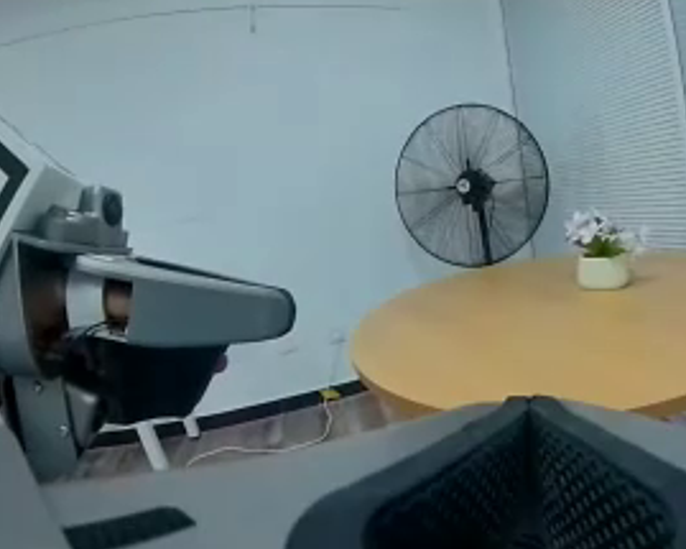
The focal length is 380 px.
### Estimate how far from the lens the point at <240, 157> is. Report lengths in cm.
204.3cm

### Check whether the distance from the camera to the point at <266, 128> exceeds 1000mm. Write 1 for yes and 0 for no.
1

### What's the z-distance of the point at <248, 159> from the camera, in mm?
2045mm

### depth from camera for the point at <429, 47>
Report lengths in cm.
192.7cm

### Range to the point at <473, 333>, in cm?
71.4cm

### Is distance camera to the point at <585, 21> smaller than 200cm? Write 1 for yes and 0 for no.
1

